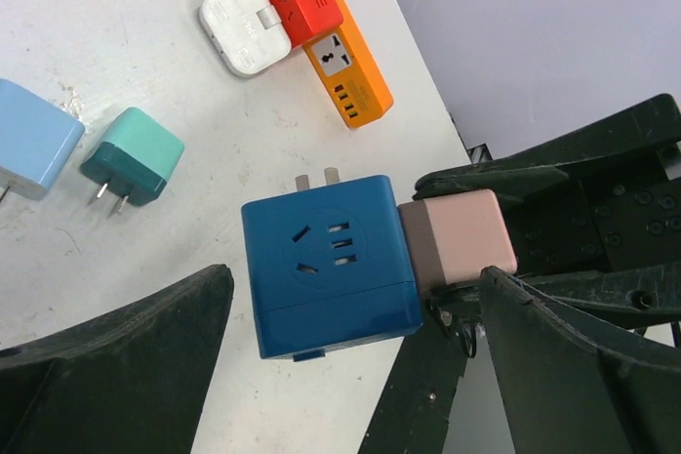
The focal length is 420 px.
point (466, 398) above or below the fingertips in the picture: below
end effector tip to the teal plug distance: 16.9 cm
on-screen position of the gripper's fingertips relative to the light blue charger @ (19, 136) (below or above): below
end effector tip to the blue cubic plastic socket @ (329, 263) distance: 1.0 cm
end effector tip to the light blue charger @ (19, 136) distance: 18.1 cm
